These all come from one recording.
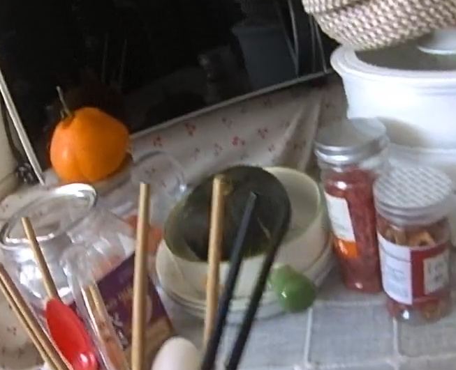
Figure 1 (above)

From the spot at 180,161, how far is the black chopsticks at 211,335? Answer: ~45.8 centimeters
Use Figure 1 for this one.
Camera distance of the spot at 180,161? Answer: ~68.2 centimeters
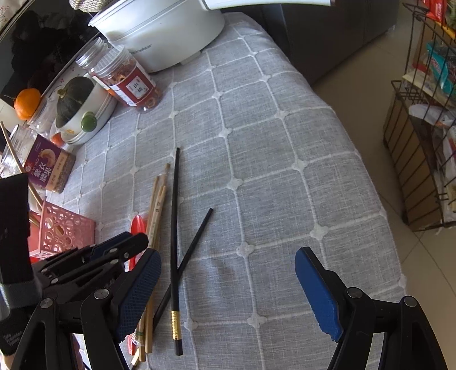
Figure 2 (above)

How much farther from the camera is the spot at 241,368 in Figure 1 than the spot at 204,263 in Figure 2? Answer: 19.8 centimeters
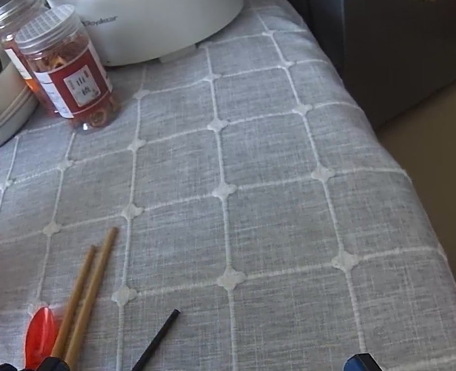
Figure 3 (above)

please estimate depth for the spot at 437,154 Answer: ~63.5 centimeters
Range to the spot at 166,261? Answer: ~24.6 centimeters
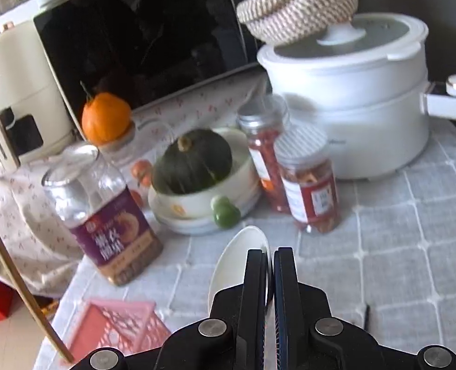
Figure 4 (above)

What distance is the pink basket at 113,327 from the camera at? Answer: ~30.7 centimeters
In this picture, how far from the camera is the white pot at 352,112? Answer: ~37.7 centimeters
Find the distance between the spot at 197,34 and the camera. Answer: ~57.2 centimeters
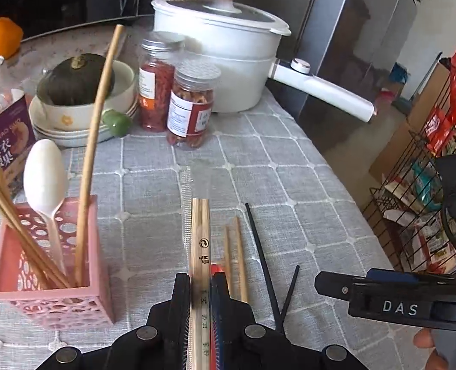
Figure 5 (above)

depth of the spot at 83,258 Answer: ~17.3 centimeters
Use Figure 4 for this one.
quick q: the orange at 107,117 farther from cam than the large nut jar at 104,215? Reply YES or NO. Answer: YES
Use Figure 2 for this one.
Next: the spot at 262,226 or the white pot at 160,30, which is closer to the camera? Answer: the spot at 262,226
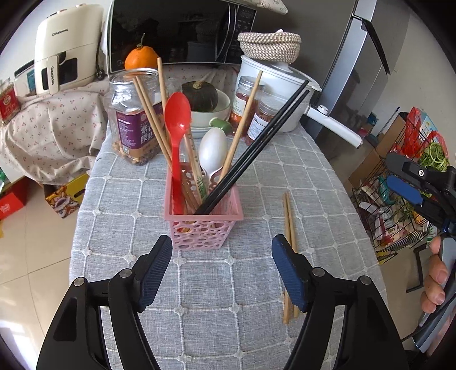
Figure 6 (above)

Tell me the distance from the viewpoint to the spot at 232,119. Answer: ~39.6 centimeters
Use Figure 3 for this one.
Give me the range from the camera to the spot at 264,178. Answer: ~27.4 centimeters
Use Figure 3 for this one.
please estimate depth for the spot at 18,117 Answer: ~36.9 centimeters
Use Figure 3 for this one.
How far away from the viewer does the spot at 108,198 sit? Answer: ~29.4 centimeters
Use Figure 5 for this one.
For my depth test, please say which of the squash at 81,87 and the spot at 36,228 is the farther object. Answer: the squash at 81,87
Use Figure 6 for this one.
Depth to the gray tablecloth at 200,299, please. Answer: ~19.7 centimeters
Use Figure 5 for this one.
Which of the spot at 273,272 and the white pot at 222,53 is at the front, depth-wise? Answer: the spot at 273,272
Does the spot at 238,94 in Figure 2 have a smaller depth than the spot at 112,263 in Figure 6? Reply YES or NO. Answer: NO
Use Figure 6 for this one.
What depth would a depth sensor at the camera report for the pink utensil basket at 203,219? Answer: ~16.5 centimeters
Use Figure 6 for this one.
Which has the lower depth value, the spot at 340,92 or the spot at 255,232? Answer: the spot at 255,232
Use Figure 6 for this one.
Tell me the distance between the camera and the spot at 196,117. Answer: ~33.6 centimeters
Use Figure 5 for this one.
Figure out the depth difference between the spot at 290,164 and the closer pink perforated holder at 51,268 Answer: ~25.5 centimeters
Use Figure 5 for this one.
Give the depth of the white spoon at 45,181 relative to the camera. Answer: ~14.7 centimeters
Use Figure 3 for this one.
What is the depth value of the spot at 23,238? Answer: ~28.7 centimeters
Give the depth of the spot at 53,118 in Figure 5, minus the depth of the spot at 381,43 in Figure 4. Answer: -7.4 centimeters
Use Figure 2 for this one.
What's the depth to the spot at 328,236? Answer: ~17.3 centimeters
